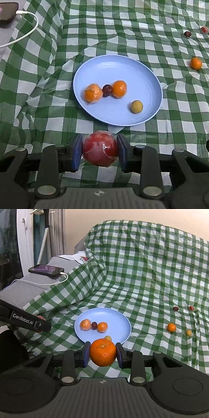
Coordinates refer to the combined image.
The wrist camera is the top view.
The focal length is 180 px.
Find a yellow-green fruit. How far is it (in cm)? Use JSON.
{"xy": [137, 106], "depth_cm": 36.7}
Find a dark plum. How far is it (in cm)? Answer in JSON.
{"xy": [106, 90], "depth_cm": 37.9}
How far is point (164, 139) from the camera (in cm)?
35.0
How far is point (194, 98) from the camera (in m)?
0.423
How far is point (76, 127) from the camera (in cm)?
34.2
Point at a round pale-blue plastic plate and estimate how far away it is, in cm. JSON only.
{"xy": [118, 68], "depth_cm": 44.8}
